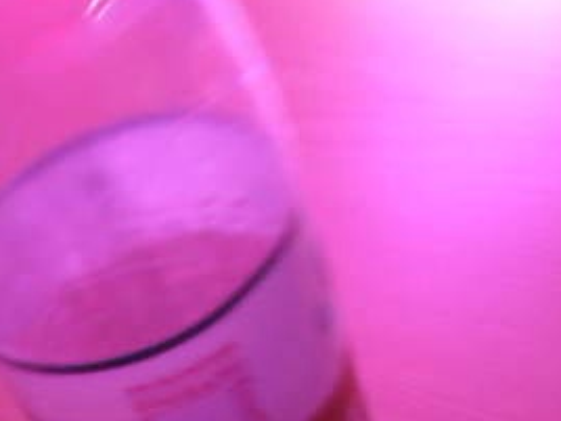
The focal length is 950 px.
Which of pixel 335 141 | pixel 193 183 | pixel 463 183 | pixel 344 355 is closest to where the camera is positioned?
pixel 193 183

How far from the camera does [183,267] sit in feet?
0.453

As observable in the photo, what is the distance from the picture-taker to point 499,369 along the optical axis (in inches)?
11.05

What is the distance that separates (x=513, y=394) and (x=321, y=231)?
98 mm

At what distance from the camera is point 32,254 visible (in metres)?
0.135

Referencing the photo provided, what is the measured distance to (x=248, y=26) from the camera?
46.9 centimetres

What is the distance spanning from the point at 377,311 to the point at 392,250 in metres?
0.028

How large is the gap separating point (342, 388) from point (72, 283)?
2.42 inches

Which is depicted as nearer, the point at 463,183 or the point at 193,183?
the point at 193,183

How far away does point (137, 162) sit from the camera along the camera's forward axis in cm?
13.6

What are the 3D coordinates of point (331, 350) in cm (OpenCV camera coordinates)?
(0.9, 2.5, 16.8)

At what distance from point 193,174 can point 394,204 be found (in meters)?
0.214

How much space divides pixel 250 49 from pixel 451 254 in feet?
0.576

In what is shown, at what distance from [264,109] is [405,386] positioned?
166 mm

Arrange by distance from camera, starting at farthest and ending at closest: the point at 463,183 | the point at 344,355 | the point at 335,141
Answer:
the point at 335,141 → the point at 463,183 → the point at 344,355

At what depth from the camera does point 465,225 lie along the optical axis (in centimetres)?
32.9

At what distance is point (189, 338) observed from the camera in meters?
0.140

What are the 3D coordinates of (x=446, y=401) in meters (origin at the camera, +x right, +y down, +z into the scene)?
(0.047, 0.055, 0.276)

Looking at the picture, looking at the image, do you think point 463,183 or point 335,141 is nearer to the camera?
point 463,183

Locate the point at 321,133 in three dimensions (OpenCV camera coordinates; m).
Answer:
(0.016, -0.031, 0.390)

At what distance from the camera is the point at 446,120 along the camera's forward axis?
1.232 feet

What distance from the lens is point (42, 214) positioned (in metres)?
0.134
